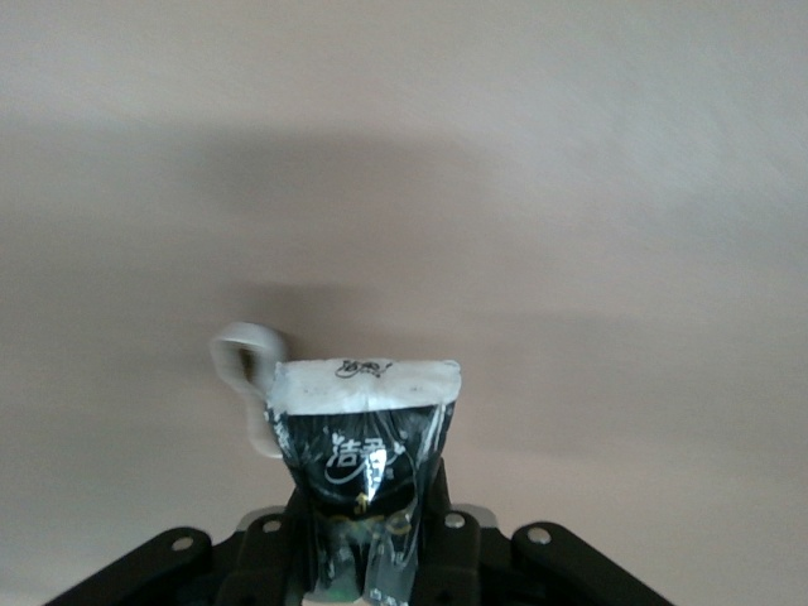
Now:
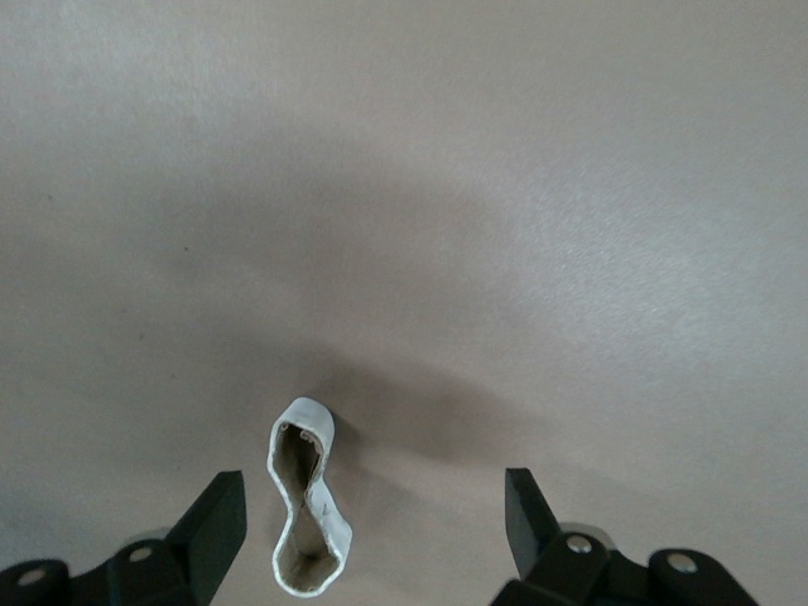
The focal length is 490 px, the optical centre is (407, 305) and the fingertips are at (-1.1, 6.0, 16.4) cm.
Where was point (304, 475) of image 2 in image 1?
[249, 373]
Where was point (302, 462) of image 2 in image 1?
[247, 365]
